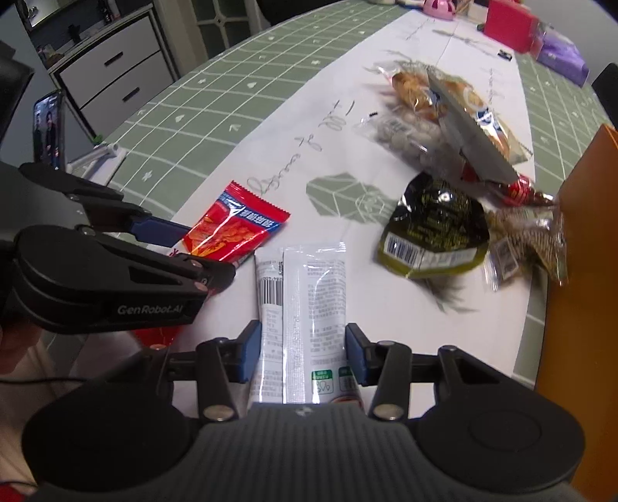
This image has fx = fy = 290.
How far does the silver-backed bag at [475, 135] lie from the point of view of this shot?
The depth is 168 millimetres.
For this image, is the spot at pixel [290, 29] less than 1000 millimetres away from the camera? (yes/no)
yes
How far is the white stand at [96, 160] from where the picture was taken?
It's 283 millimetres away.
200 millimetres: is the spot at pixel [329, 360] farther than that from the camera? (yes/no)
no
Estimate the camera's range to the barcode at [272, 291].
About 155 millimetres from the camera.
